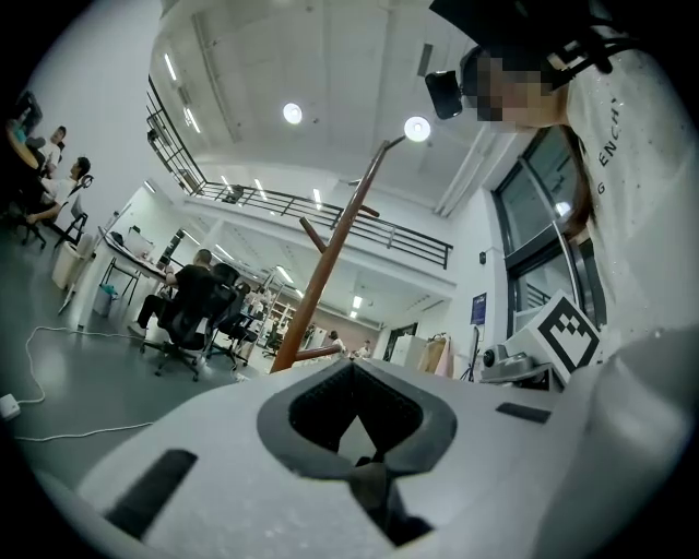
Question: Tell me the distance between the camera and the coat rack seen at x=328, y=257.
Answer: 0.33 metres

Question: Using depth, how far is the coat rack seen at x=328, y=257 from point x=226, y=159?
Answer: 6.91 metres

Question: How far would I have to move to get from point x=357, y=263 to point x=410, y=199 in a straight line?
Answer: 2.56 metres

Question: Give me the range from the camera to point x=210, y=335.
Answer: 1.36 metres

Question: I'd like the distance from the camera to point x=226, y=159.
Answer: 4.12 metres

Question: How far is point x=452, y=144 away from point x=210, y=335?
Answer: 5.43 metres

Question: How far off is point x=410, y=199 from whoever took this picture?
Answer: 4.09 metres

